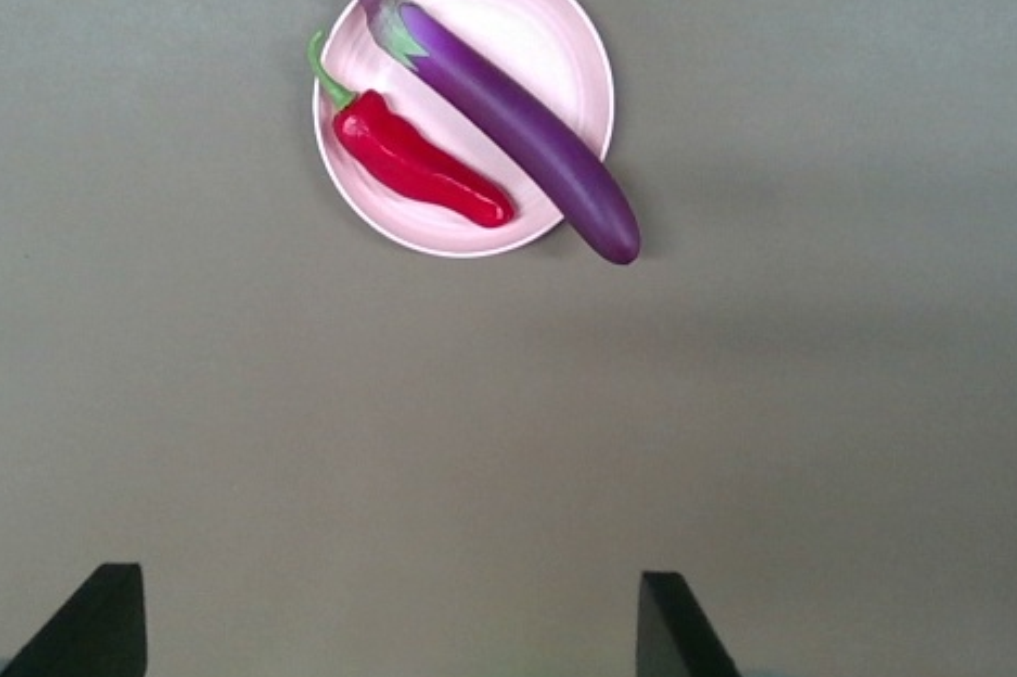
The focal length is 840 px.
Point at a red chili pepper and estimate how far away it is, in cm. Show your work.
Location: (382, 139)
Endpoints: (319, 80), (488, 227)
Size in the image = √((488 − 319)² + (227 − 80)²) = 224 px
True size ≈ 14.7 cm
Depth = focal length × true size / size in the image = 840 × 14.7 / 224 = 55.1 cm
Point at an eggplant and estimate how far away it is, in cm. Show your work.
Location: (504, 109)
Endpoints: (480, 129), (522, 85)
Size in the image = √((522 − 480)² + (129 − 85)²) = 61 px
True size ≈ 3.8 cm
Depth = focal length × true size / size in the image = 840 × 3.8 / 61 = 52.3 cm
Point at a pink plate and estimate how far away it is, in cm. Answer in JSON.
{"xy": [504, 5], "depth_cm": 55.6}
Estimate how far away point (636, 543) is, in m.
0.668
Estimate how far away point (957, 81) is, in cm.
56.8
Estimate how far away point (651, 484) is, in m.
0.654
